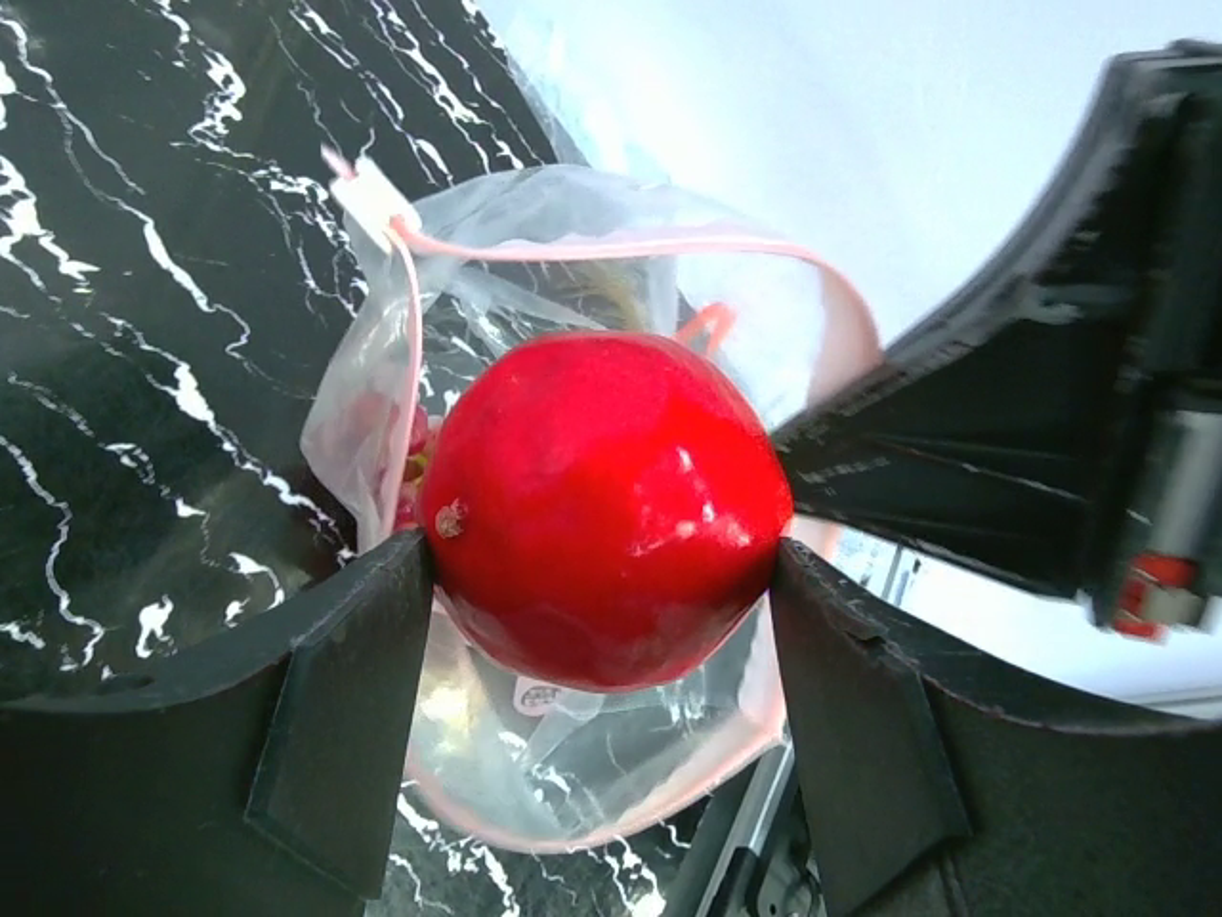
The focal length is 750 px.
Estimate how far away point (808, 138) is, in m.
0.579
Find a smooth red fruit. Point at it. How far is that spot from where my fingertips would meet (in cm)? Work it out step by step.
Where the fingertips would meet: pixel (604, 562), depth ~ 14.9 cm
Smooth red fruit: pixel (608, 505), depth ~ 12.4 cm
Ahead = object depth - fingertip depth = 12.4 - 14.9 = -2.5 cm
Right of the fingertips ~ 0.1 cm
Down from the fingertips ~ -1.3 cm
Total distance = sqrt(ahead**2 + right**2 + down**2) = sqrt((-2.5)**2 + 0.1**2 + (-1.3)**2) = 2.8 cm
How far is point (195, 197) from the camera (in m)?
0.366
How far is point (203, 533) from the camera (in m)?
0.316
